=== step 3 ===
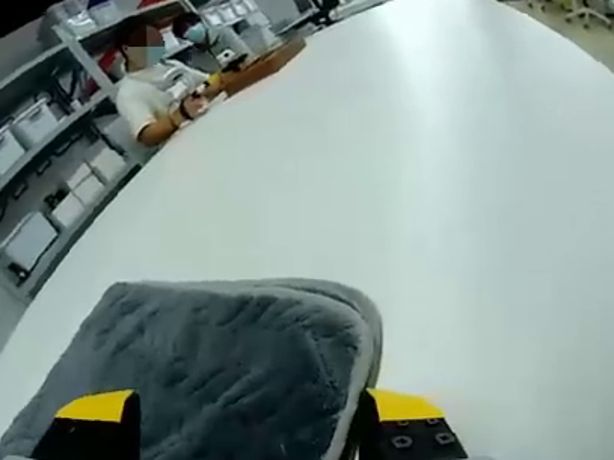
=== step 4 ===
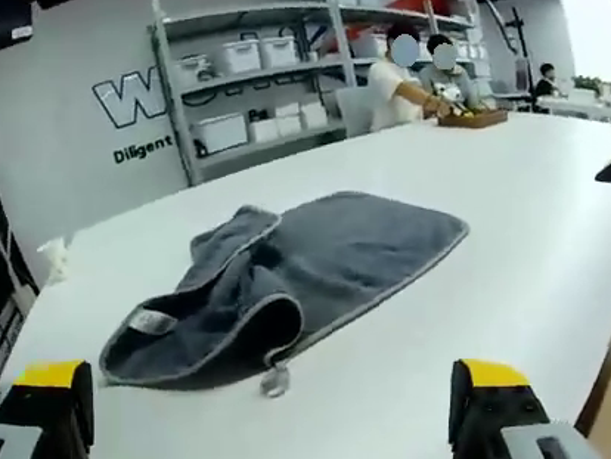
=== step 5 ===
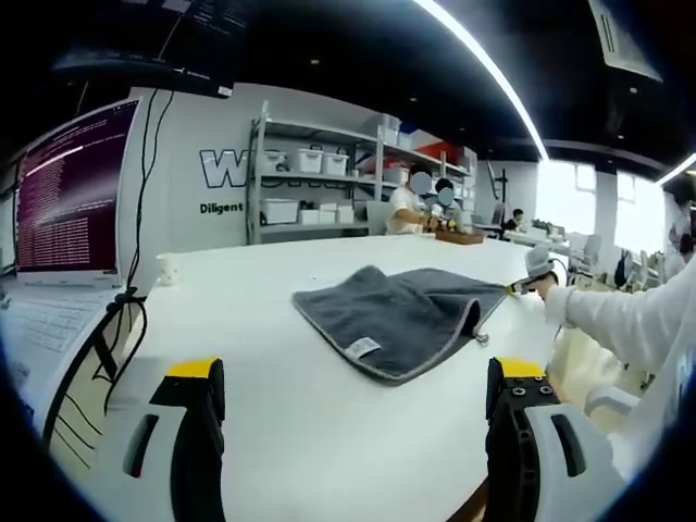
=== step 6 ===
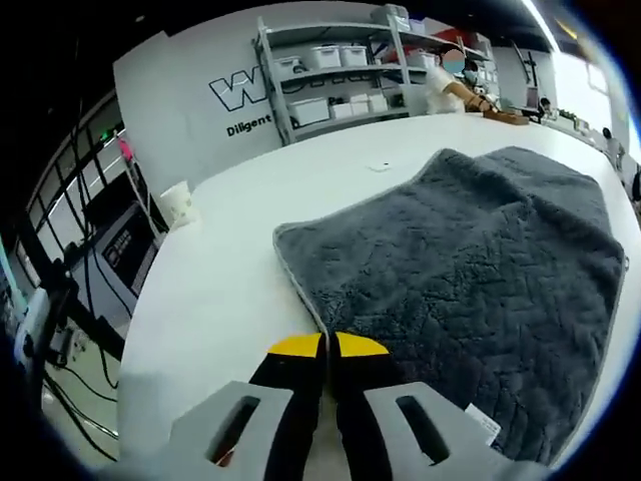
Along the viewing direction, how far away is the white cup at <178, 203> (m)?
0.37
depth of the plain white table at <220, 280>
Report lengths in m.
0.22
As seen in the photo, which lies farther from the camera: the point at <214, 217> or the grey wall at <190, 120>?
grey wall at <190, 120>
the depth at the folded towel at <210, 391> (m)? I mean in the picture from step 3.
0.15
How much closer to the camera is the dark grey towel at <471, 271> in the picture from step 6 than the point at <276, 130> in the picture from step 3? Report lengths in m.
0.35
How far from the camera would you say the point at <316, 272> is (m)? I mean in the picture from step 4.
0.40
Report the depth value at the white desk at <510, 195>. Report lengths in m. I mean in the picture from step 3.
0.17
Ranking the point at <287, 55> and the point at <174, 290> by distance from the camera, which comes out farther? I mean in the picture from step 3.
point at <287, 55>
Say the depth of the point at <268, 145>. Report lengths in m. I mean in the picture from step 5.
2.45
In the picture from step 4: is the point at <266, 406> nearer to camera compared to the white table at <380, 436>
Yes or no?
no
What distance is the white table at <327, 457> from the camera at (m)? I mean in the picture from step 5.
0.16
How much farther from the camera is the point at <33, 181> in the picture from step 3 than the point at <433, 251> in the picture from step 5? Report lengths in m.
0.70
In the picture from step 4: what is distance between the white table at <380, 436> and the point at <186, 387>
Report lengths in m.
0.18
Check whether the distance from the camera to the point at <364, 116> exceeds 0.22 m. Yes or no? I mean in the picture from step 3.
yes
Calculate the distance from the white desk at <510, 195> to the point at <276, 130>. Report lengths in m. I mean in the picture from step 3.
0.37
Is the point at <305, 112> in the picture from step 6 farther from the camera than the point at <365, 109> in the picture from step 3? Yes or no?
yes
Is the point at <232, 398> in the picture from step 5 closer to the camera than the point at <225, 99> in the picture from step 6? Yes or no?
yes
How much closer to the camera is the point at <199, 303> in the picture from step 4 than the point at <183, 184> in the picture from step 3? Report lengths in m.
0.16
